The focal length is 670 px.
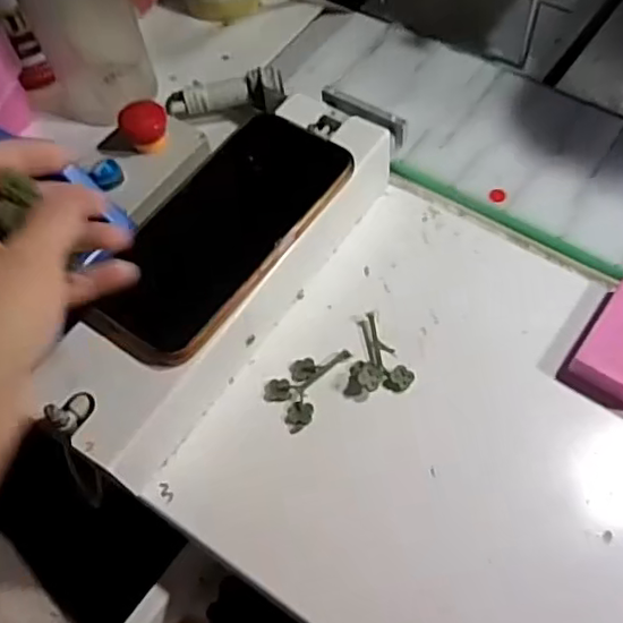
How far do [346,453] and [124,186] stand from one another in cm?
21.1

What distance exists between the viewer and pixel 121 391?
1.113ft

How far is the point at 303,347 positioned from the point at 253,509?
3.81 inches

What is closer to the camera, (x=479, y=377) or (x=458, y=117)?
(x=479, y=377)

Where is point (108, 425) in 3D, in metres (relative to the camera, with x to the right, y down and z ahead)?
(-0.099, 0.057, 0.330)

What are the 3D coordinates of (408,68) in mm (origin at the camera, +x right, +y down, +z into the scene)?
(70, -171, 492)

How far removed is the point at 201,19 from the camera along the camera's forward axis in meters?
0.568

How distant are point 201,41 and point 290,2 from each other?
0.263 ft

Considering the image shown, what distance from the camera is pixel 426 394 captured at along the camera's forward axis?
0.371m

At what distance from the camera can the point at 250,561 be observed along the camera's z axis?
1.095 ft

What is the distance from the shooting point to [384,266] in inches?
16.50

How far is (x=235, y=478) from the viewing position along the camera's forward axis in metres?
0.357

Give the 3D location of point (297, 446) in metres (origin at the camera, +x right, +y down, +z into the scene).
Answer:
(-0.007, 0.075, 0.362)

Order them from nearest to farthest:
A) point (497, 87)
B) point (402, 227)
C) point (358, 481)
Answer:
point (358, 481) → point (402, 227) → point (497, 87)

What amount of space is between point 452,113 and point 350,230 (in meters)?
0.113

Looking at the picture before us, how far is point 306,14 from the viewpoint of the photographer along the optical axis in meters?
0.558

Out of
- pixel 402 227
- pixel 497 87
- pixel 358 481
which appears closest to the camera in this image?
pixel 358 481

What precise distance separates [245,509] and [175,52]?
37.6 cm

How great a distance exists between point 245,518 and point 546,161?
0.963 feet

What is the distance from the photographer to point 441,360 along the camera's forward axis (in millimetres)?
382

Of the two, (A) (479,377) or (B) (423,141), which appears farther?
(B) (423,141)

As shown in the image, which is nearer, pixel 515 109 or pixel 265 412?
pixel 265 412

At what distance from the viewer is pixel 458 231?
0.428m
